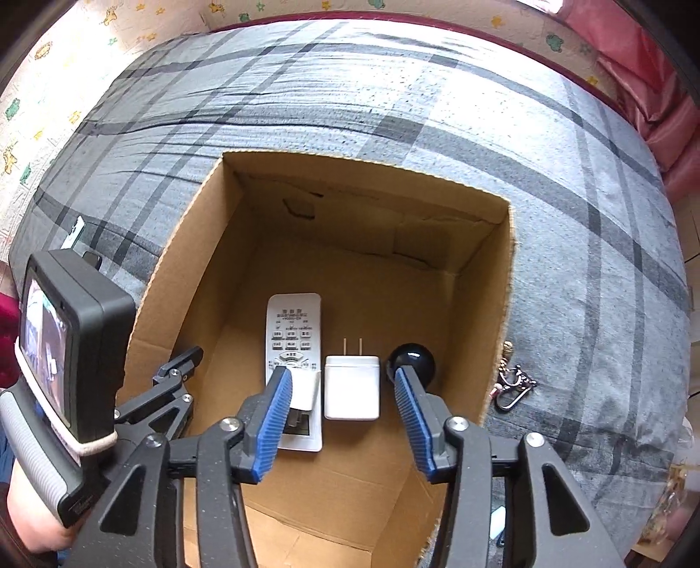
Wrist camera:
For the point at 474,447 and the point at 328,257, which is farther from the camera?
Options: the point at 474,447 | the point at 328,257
the point at 328,257
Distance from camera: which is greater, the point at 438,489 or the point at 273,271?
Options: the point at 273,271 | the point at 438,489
the point at 273,271
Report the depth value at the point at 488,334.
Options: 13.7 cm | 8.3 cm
13.7 cm
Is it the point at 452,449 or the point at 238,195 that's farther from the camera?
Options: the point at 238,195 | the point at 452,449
the point at 238,195
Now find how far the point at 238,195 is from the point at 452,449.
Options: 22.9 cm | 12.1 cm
22.9 cm
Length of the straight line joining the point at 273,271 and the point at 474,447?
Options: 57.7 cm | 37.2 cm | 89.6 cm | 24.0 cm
24.0 cm
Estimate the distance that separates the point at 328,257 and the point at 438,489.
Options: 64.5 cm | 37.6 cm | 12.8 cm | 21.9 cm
21.9 cm
